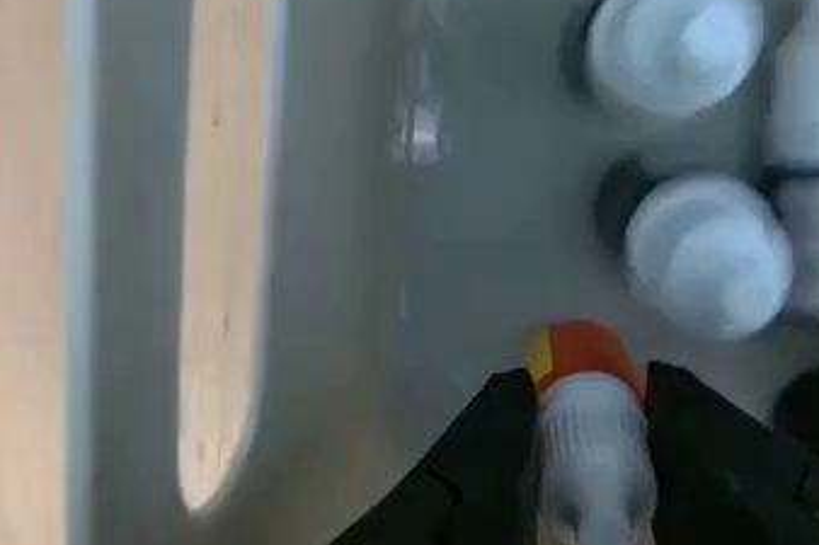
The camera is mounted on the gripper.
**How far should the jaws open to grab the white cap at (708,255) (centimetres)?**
2.3cm

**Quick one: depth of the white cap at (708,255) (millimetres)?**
104mm

